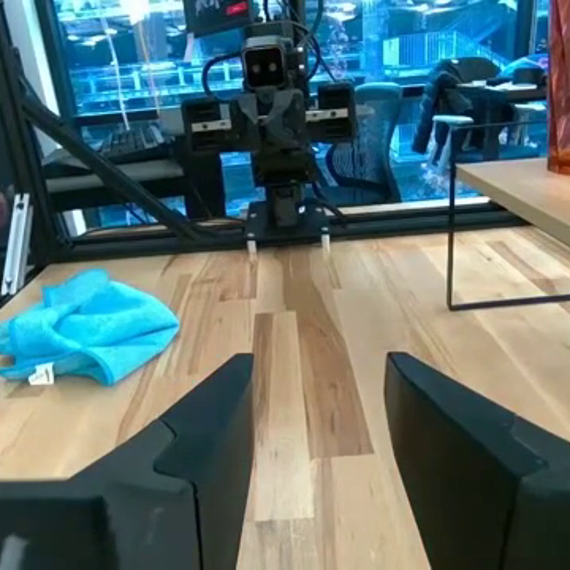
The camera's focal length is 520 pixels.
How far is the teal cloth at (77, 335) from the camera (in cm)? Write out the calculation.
True span ≈ 14.3 cm
Edge pixels: (11, 379), (144, 293)
Apparent span = √((144 − 11)² + (379 − 293)²) = 158 px
Depth = focal length × true span / apparent span = 520 × 14.3 / 158 = 47.1 cm
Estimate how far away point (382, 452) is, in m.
0.350
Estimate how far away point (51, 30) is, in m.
3.447
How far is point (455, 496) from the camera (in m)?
0.074
